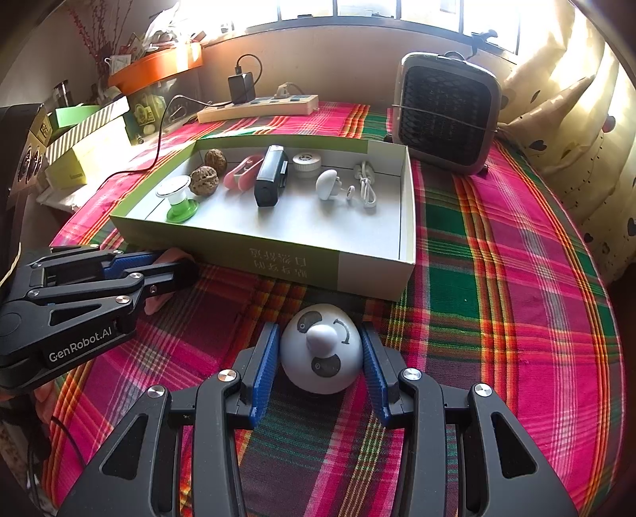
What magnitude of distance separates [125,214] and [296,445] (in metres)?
0.227

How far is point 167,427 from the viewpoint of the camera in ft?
0.173

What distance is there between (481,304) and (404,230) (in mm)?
75

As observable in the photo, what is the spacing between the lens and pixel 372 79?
41.3cm

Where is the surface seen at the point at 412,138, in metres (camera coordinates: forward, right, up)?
(0.227, 0.106, 0.141)

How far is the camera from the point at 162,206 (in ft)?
0.695

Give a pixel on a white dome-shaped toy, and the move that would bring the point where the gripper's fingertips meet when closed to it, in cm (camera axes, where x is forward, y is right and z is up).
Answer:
(322, 353), offset (-2.9, 0.2, 0.0)

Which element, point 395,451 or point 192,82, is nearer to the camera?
point 395,451

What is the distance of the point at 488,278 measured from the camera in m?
0.145

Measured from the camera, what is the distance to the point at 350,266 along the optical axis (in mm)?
122

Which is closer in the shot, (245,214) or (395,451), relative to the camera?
(395,451)

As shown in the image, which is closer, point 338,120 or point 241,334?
point 241,334

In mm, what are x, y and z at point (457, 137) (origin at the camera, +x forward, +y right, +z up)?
(198, 147, 134)

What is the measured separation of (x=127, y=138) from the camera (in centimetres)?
38.3

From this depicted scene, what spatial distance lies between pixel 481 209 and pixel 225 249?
0.227 m

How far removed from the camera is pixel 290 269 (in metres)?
0.138

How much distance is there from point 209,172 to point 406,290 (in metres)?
0.198

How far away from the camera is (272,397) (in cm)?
10.8
